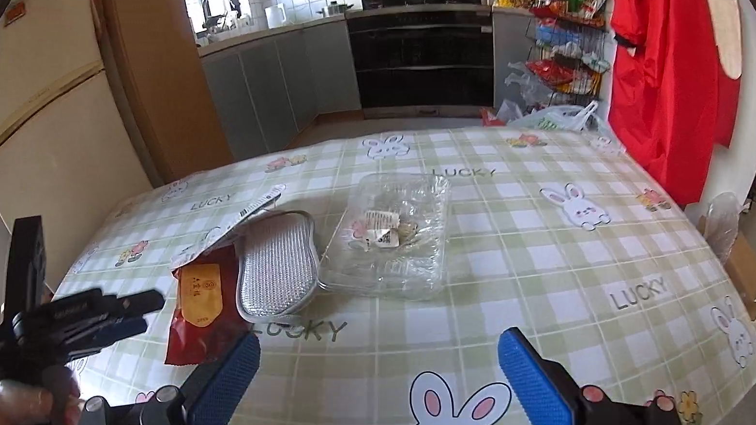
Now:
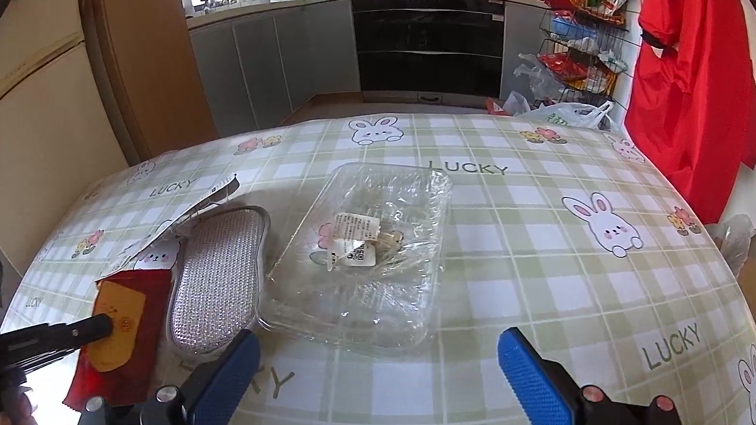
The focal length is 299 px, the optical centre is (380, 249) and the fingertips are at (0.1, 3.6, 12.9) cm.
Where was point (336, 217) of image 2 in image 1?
[366, 214]
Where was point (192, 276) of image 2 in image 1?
[255, 263]
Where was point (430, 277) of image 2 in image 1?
[439, 250]
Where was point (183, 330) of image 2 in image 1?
[254, 301]
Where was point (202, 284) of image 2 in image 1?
[266, 267]
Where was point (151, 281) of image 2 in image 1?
[223, 267]
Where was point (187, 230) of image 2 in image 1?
[243, 231]
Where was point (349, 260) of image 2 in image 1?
[379, 243]
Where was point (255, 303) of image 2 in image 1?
[314, 275]
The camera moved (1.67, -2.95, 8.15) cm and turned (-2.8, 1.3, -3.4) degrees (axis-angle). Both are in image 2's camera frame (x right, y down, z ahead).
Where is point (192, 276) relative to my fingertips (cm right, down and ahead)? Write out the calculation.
Same point in image 1: (255, 263)
Lens distortion: too large to triangulate
Depth ≈ 21.0 cm
Right of the camera ≈ -15.4 cm
Down from the camera ≈ 2.2 cm
From the fingertips = (right, down, depth) - fingertips = (-15.4, 2.2, 21.0) - (0.1, 3.6, 12.9) = (-15.5, -1.4, 8.1) cm
Would the fingertips close on that exact spot? no
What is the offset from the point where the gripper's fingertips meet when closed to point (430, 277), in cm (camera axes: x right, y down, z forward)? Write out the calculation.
Same point in image 1: (439, 250)
Lens distortion: small
Corrected for the turn = (439, 250) rotated by (2.8, -1.3, 3.4) degrees = (432, 239)
Disparity in y = 239 - 277 = -38 px
Pixels from centre = 239 - 249 = -10 px
Depth = (focal length * move down - pixels from centre * move ahead) / disparity = (299 * (-2.95) - (-10) * 8.15) / (-38) = (-882.05 - (-81.5)) / (-38) = -800.55 / (-38) = 21.1 cm
Right of the camera = (x - centre x) * depth / focal length = (430 - 380) * 21.1 / 299 = 3.5 cm
Down from the camera = (y - centre y) * depth / focal length = (277 - 249) * 21.1 / 299 = 2.0 cm
From the fingertips = (right, down, depth) - fingertips = (3.5, 2.0, 21.1) - (0.1, 3.6, 12.9) = (3.4, -1.6, 8.2) cm
Would the fingertips close on that exact spot? no
